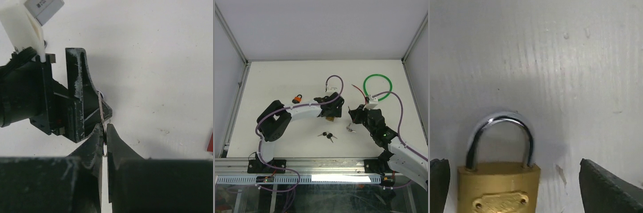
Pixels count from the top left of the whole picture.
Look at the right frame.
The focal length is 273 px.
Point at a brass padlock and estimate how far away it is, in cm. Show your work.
Position in the image: (497, 202)
Edges: (458, 173), (539, 176)
Span in pixels = √((539 - 458)² + (176 - 173)²) = 81 px
True span ≈ 4.5 cm
Distance = focal length · true span / span in pixels = 273 · 4.5 / 81 = 15.2 cm
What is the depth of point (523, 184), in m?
0.151
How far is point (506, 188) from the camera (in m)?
0.149
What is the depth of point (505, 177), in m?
0.148
